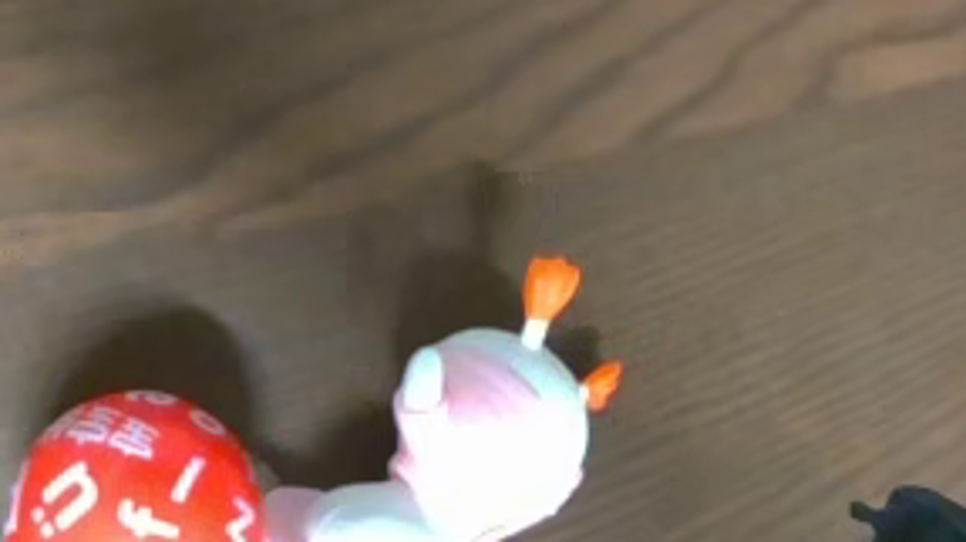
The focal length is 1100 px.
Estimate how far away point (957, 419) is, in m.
0.37
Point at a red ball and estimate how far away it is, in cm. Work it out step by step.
Position in the image: (132, 530)
Edges: (5, 526), (260, 526)
Size in the image = 260 - 5 = 255 px
Physical size ≈ 6.0 cm
Distance = focal length * physical size / size in the image = 1100 * 6.0 / 255 = 25.9 cm
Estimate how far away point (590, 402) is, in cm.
33.2
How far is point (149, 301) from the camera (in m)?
0.32
